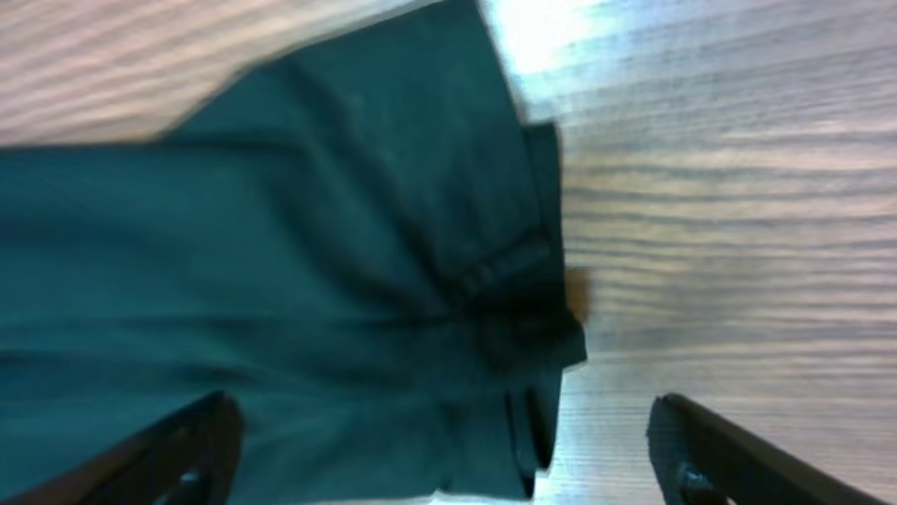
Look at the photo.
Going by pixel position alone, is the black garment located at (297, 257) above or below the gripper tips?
above
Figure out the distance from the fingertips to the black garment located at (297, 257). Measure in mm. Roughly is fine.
120 mm
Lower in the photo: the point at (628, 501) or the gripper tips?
the point at (628, 501)
